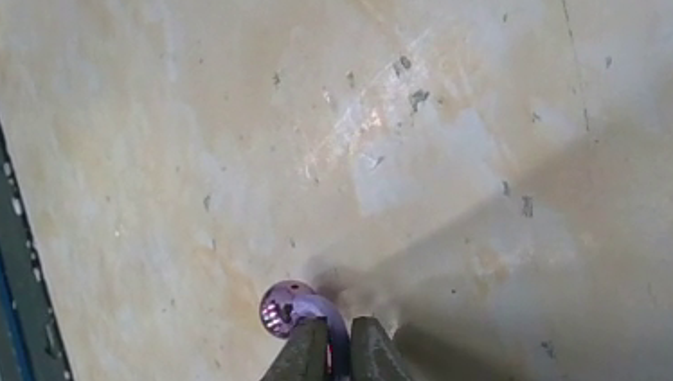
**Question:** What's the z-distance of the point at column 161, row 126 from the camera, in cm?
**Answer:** 22.2

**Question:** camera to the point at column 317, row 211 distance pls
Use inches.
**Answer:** 6.5

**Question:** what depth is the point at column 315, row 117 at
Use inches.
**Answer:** 6.3

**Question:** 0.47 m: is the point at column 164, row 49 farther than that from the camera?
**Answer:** Nope

